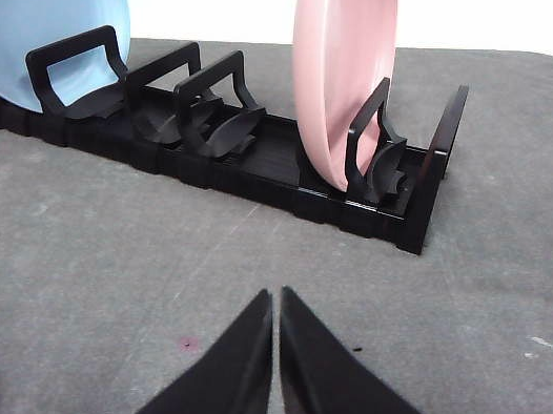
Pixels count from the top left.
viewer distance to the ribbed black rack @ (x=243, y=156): 409 mm
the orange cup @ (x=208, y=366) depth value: not found
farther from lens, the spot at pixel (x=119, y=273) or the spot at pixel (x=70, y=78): the spot at pixel (x=70, y=78)
